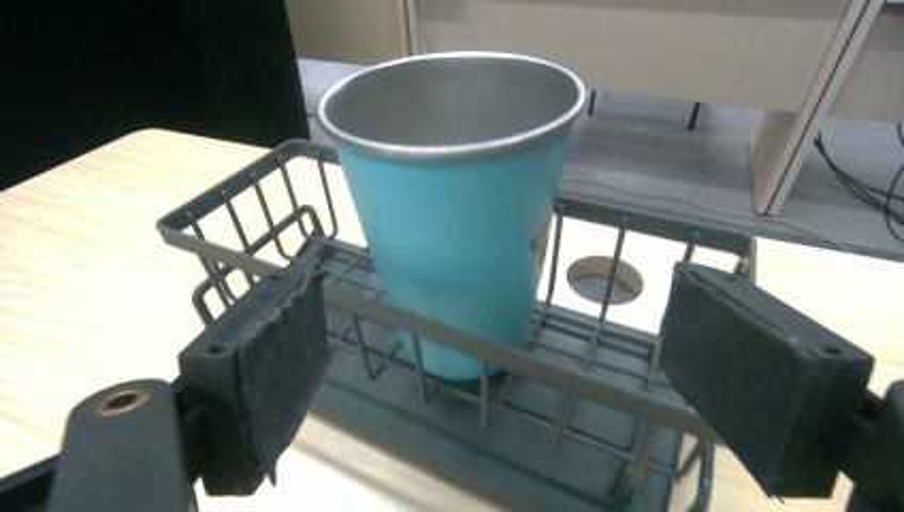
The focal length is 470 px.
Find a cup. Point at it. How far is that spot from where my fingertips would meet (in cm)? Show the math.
Where the fingertips would meet: pixel (487, 282), depth ≈ 11.2 cm
Cup: pixel (459, 212), depth ≈ 13.1 cm
Forward = object depth - fingertip depth = 13.1 - 11.2 = 1.9 cm
Right of the fingertips ≈ -0.7 cm
Down from the fingertips ≈ -1.9 cm
Total distance = √(forward² + right² + down²) = √(1.9² + (-0.7)² + (-1.9)²) = 2.8 cm
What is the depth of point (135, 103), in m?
1.14
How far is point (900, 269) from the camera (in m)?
0.31
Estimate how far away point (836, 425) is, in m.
0.07
